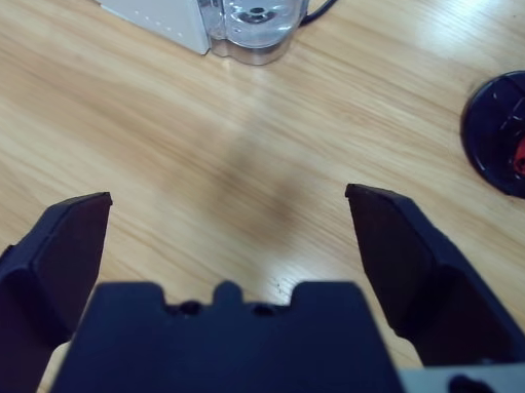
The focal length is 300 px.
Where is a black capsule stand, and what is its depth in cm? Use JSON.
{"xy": [505, 134], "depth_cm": 24.2}
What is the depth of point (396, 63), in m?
0.27
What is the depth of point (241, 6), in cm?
21.5
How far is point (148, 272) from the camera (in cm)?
27.2
